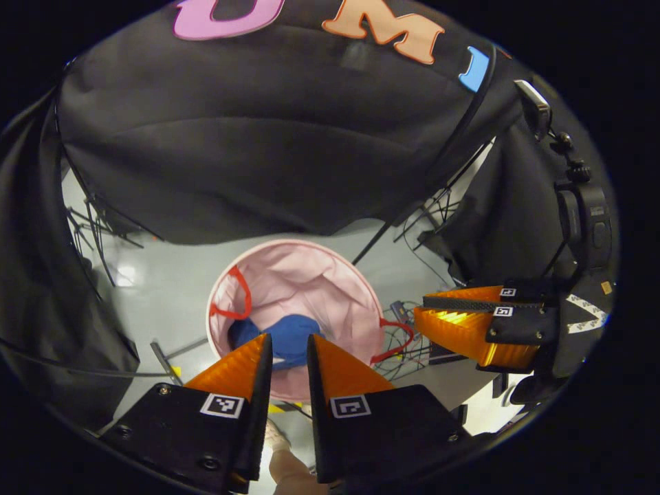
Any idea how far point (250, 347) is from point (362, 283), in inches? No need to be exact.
approx. 13 inches
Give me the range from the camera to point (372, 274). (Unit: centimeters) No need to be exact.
approx. 97 centimeters
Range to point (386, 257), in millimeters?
approx. 1037 millimeters
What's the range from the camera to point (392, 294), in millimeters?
approx. 956 millimeters
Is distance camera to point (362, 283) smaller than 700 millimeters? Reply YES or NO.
YES
